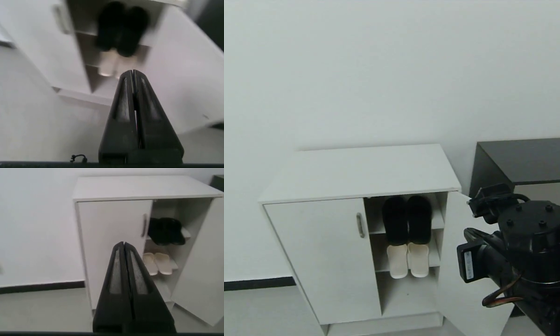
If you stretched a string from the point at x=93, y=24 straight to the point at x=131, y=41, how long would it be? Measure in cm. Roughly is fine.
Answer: 16 cm.
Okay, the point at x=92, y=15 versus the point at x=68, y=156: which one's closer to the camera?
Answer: The point at x=92, y=15.
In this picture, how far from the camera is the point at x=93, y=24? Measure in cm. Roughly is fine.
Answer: 57 cm.
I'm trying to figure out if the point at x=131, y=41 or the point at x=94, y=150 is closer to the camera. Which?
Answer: The point at x=131, y=41.
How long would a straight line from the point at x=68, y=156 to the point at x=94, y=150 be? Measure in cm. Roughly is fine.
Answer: 15 cm.
